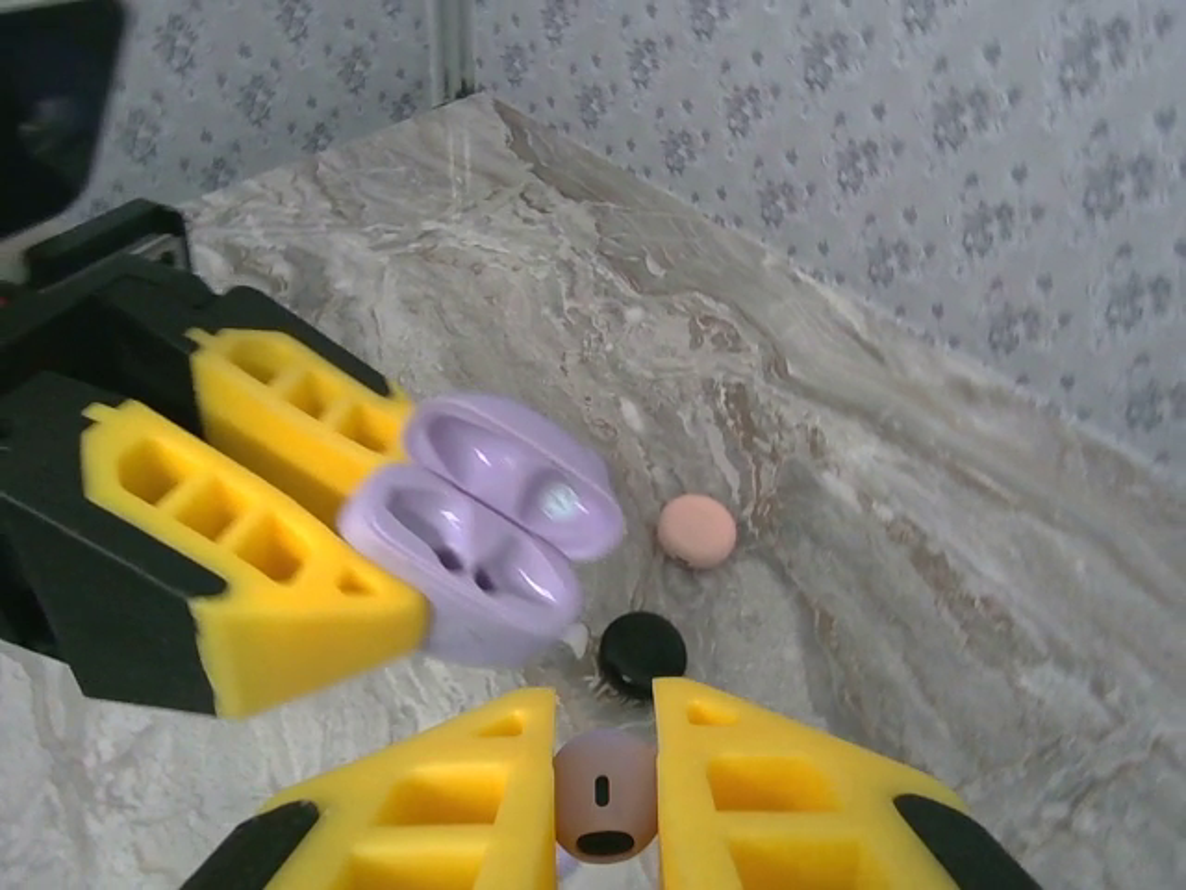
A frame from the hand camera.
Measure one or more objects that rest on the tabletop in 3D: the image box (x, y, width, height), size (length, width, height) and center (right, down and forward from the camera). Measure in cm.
pink round object: [658, 493, 80, 76], [4.6, 4.4, 1.9], [6.4, 5.7, 45.7] cm

